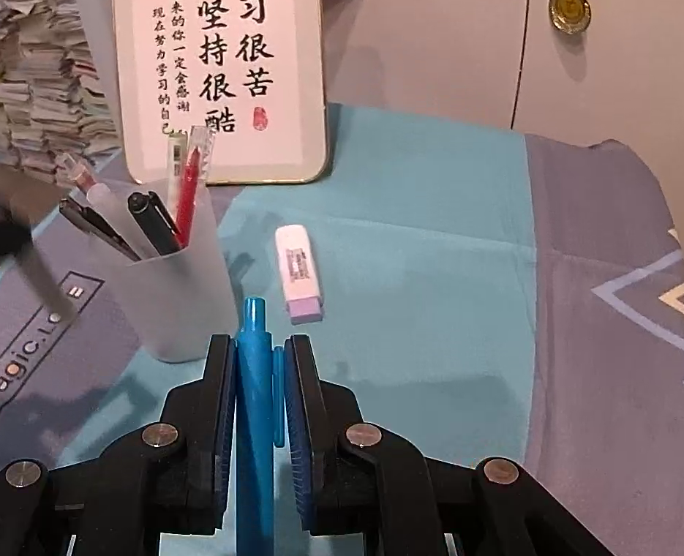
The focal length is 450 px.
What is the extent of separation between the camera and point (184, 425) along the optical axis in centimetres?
8.3

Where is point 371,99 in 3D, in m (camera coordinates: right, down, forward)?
(0.053, -0.278, 0.673)

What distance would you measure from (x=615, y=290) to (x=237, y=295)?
11.25 inches

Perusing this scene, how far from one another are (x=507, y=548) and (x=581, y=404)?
0.231 m

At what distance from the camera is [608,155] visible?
42.6cm

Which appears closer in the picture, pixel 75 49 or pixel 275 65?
pixel 275 65

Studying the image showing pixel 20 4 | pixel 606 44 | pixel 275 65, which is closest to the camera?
pixel 275 65

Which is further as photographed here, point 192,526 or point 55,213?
point 55,213

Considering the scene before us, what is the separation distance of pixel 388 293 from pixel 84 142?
42.85 inches

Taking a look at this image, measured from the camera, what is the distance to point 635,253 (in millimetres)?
327

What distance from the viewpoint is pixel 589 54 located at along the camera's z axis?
0.496 m

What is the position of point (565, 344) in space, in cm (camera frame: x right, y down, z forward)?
(15.3, 4.7, 27.7)

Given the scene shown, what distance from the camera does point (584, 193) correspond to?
0.378 metres

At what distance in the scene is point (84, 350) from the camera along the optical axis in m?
0.272

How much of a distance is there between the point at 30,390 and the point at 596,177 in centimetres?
52.1

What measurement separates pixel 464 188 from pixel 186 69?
10.43 inches

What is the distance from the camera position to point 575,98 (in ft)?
1.804

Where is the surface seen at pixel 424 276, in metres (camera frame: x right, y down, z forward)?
(0.059, 0.000, 0.318)

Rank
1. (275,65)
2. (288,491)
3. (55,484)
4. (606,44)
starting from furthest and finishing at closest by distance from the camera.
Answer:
(606,44) → (275,65) → (288,491) → (55,484)

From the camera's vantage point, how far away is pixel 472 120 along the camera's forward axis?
2.102 ft

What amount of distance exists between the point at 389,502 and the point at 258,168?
34.9 cm

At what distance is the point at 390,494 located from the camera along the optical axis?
2.77 inches

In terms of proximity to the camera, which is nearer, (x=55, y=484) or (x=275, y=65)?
(x=55, y=484)
